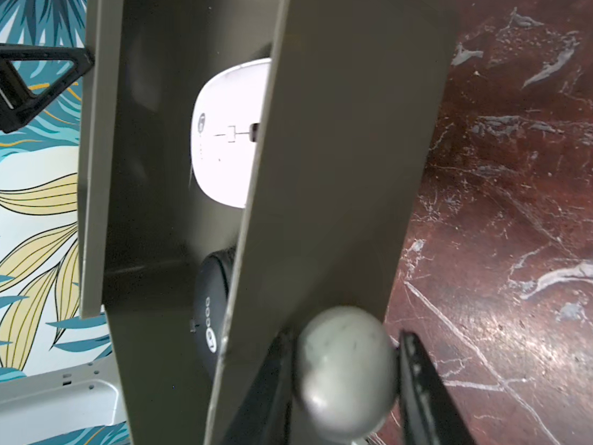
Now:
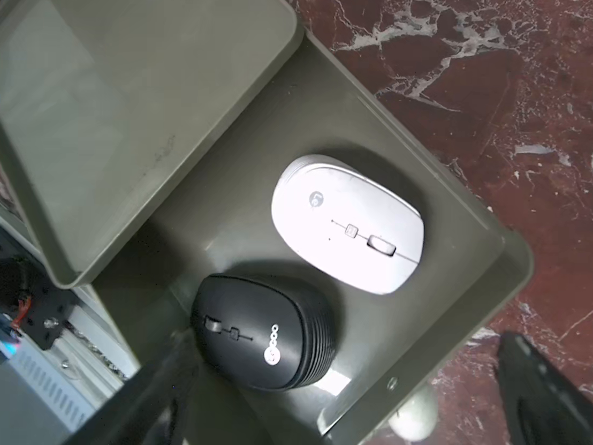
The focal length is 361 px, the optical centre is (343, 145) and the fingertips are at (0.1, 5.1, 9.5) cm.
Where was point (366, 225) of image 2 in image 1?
[241, 116]
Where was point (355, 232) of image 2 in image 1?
[233, 132]
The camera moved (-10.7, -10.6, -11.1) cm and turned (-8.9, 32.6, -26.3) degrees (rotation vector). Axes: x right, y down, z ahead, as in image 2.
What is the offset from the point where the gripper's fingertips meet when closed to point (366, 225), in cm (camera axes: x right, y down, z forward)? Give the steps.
In image 1: (241, 116)
Lens distortion: small
Without the rotation = (241, 116) rotated by (8.9, -32.6, 26.3) degrees = (-7, -91)
Shift in x = -7 - 366 = -373 px
Pixels from centre = -7 - 343 = -350 px
Depth = (focal length * move right - pixels from centre * move ahead) / shift = (361 * (-10.7) - (-350) * (-11.1)) / (-373) = (-3862.7 - 3885) / (-373) = -7747.7 / (-373) = 20.8 cm
Right of the camera ~ 1.3 cm
Down from the camera ~ 4.3 cm
Offset = (right, down, depth) - fingertips = (1.3, 4.3, 20.8) - (0.1, 5.1, 9.5) = (1.2, -0.8, 11.3) cm
Would closing now pinch that exact spot? no
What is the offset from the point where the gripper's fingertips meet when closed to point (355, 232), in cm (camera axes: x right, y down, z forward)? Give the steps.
In image 1: (233, 132)
Lens distortion: small
Without the rotation = (233, 132) rotated by (8.9, -32.6, 26.3) degrees = (-33, -79)
Shift in x = -33 - 355 = -388 px
Pixels from centre = -33 - 343 = -376 px
Depth = (focal length * move right - pixels from centre * move ahead) / shift = (361 * (-10.7) - (-376) * (-11.1)) / (-388) = (-3862.7 - 4173.6) / (-388) = -8036.3 / (-388) = 20.7 cm
Right of the camera ~ 0.7 cm
Down from the camera ~ 4.6 cm
Offset = (right, down, depth) - fingertips = (0.7, 4.6, 20.7) - (0.1, 5.1, 9.5) = (0.6, -0.5, 11.2) cm
Would closing now pinch that exact spot? no
